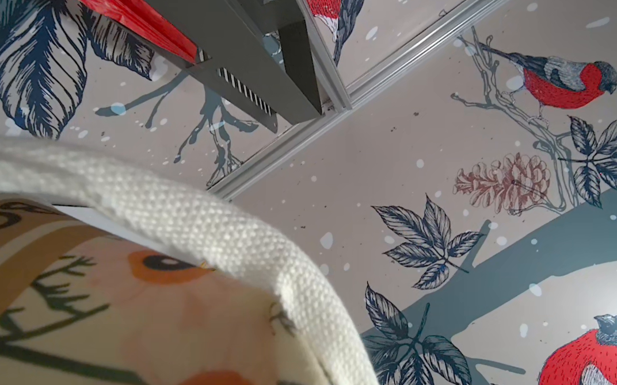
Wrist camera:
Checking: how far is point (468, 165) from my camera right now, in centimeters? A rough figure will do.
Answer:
81 centimeters
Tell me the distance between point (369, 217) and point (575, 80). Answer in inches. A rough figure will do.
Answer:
18 inches
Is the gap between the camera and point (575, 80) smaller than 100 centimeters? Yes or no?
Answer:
yes
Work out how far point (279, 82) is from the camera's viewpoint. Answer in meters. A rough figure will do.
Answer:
0.35 meters
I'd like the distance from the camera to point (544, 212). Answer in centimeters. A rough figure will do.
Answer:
77 centimeters
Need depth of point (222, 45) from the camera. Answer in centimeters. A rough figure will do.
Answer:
27 centimeters
